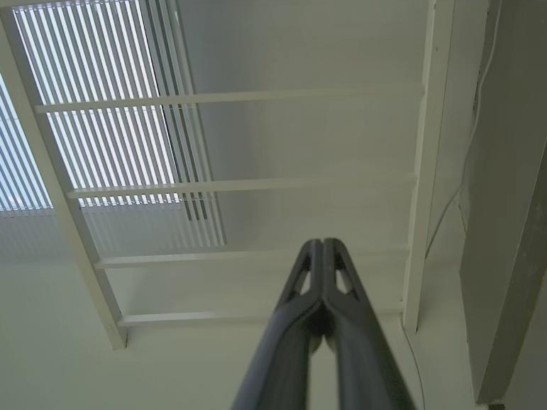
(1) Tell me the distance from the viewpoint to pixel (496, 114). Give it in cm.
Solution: 71.4
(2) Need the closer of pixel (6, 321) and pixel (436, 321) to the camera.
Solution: pixel (436, 321)
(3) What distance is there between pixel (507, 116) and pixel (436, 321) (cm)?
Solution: 58.3
